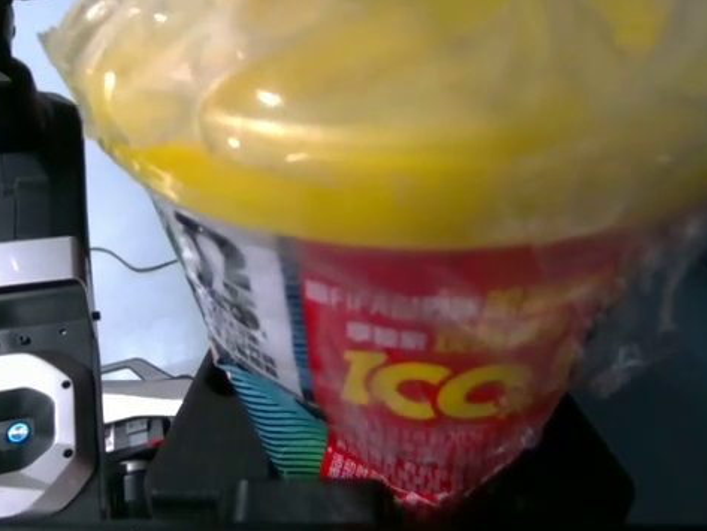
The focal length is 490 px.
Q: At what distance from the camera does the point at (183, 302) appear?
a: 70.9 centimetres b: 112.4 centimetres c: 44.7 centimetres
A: b: 112.4 centimetres
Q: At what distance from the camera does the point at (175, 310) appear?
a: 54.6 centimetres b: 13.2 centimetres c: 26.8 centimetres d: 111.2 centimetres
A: d: 111.2 centimetres
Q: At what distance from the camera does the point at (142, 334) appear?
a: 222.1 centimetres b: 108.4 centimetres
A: b: 108.4 centimetres
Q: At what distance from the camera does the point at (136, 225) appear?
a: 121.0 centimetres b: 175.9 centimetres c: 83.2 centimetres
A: a: 121.0 centimetres
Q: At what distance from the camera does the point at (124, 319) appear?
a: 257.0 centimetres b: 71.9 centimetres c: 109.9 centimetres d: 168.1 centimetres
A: c: 109.9 centimetres
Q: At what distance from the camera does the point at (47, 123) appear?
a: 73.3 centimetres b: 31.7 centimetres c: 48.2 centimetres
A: c: 48.2 centimetres
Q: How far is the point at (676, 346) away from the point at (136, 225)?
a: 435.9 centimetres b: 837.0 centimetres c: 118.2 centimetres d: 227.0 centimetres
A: c: 118.2 centimetres
